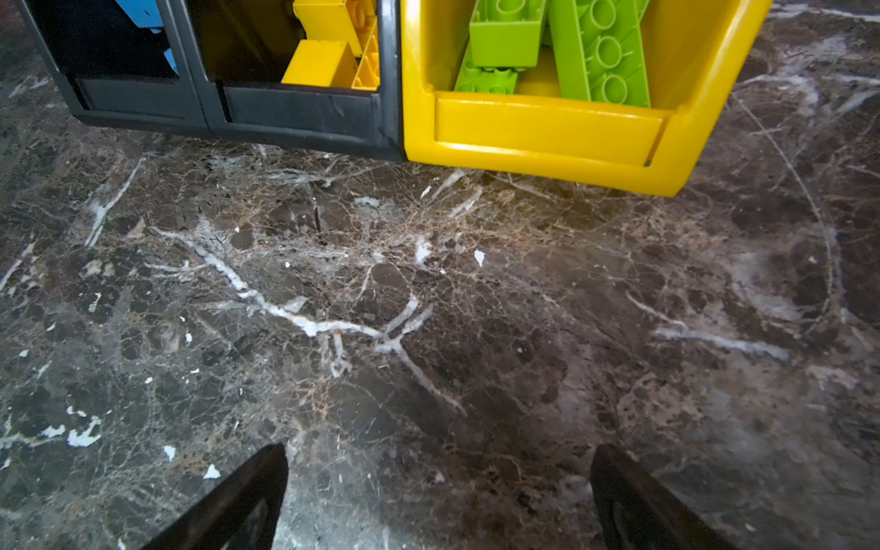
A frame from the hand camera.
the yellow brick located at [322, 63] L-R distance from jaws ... 6 cm to the left.
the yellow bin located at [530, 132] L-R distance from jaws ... 4 cm to the right.
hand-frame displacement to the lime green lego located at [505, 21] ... 3 cm to the right, 12 cm up, 11 cm forward.
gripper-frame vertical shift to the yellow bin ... 8 cm up.
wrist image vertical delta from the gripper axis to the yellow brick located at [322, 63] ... 11 cm up.
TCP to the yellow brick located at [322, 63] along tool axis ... 15 cm.
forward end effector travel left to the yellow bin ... 8 cm.
